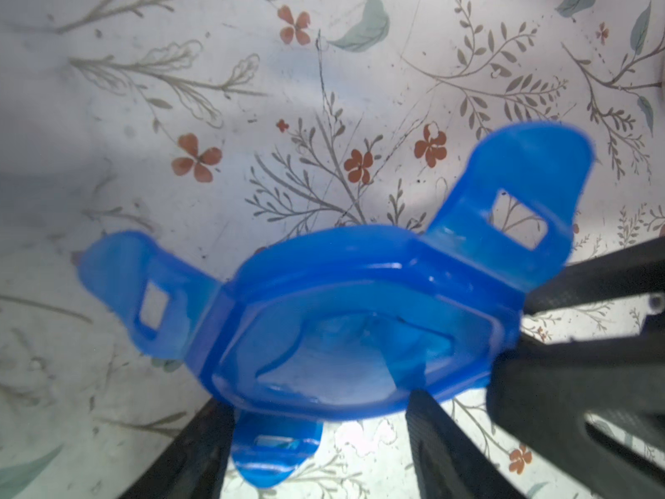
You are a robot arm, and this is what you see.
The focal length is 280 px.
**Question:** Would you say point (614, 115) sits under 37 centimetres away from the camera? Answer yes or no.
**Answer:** Yes.

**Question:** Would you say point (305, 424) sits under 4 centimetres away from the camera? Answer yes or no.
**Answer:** No.

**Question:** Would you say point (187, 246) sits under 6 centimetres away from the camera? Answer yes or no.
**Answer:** No.

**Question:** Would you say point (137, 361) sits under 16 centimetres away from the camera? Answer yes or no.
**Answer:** Yes.

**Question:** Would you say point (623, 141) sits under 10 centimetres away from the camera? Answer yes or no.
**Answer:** No.

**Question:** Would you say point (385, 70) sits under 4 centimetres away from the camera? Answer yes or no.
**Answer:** No.

